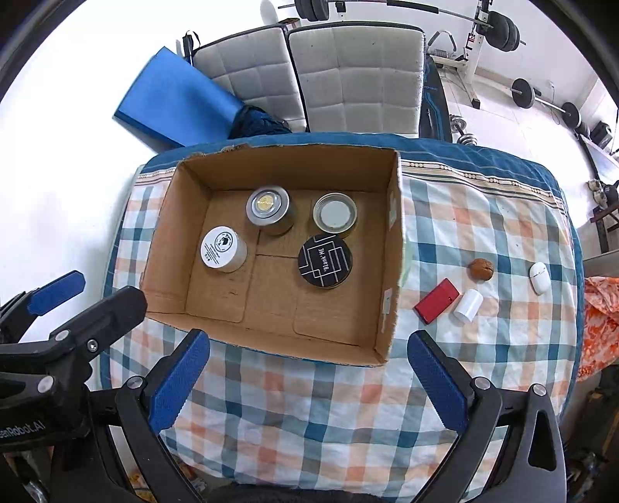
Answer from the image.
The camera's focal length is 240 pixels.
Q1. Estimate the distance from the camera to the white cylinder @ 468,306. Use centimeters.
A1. Maybe 28 cm.

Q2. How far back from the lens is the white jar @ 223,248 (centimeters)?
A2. Around 35 cm.

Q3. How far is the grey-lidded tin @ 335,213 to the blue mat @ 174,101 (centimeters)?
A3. They're about 68 cm apart.

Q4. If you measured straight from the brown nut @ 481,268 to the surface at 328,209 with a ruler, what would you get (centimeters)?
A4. Roughly 25 cm.

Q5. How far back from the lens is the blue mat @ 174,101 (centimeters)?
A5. 54 cm from the camera.

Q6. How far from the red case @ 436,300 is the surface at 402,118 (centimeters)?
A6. That's roughly 66 cm.

